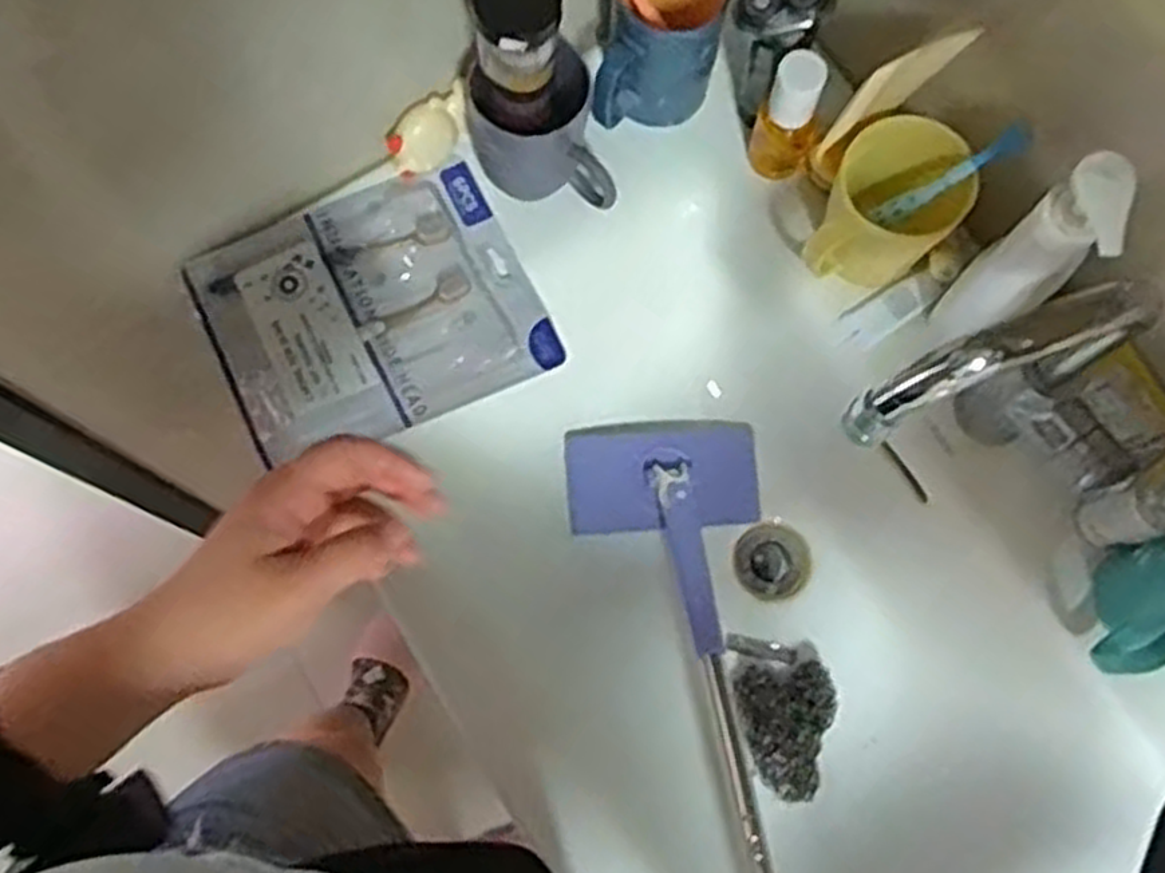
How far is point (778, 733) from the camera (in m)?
0.75
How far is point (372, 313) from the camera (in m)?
0.69
